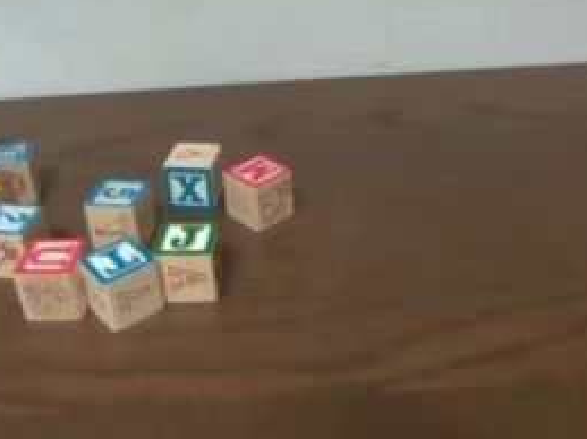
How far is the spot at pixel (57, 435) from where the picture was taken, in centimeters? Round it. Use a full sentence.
The estimated depth of the spot at pixel (57, 435) from the camera is 31 centimeters.
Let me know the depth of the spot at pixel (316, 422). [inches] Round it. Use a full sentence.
The spot at pixel (316, 422) is at a depth of 12 inches.
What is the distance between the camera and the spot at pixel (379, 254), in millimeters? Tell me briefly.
The depth of the spot at pixel (379, 254) is 406 millimeters.
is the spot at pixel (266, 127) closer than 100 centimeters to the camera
yes
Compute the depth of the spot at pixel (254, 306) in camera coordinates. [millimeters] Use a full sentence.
Along the camera's viewing axis, the spot at pixel (254, 306) is 377 millimeters out.
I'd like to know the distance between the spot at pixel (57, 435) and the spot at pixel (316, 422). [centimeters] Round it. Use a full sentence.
The segment joining the spot at pixel (57, 435) and the spot at pixel (316, 422) has a length of 11 centimeters.
